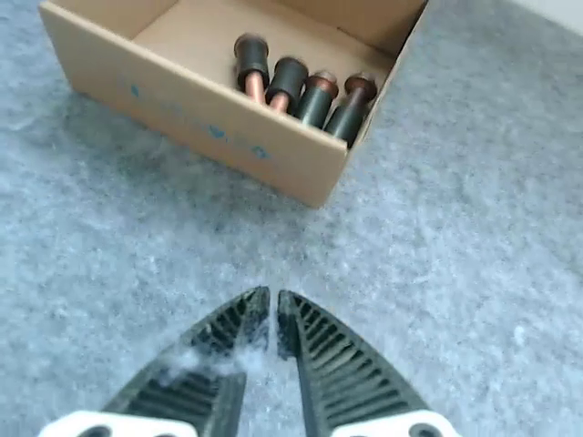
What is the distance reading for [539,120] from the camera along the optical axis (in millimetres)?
290

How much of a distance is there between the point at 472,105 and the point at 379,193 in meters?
0.112

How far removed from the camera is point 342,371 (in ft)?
0.301

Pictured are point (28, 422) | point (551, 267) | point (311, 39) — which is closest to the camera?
point (28, 422)

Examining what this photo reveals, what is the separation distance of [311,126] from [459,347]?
0.133 m

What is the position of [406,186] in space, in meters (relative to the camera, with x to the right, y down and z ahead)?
(0.060, -0.019, 0.236)

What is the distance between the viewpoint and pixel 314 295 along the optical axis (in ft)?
0.628

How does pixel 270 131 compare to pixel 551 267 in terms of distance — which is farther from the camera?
pixel 551 267

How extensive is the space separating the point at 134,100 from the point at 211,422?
176mm

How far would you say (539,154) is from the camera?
0.893ft

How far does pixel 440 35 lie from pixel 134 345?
0.301 meters

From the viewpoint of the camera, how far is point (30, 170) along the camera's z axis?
0.196 metres

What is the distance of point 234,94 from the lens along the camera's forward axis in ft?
0.582

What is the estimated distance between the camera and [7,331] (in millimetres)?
159

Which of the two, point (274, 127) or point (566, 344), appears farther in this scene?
point (566, 344)

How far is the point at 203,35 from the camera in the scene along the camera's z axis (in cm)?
26.3

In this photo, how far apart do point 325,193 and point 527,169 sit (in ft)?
0.482

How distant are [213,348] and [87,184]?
138mm

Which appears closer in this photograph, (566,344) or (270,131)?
(270,131)

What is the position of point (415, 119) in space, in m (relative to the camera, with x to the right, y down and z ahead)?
(0.073, -0.064, 0.266)

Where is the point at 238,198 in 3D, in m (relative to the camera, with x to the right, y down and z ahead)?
(-0.033, -0.010, 0.210)

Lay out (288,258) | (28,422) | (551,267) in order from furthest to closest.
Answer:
(551,267), (288,258), (28,422)

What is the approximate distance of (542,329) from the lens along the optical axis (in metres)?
0.206
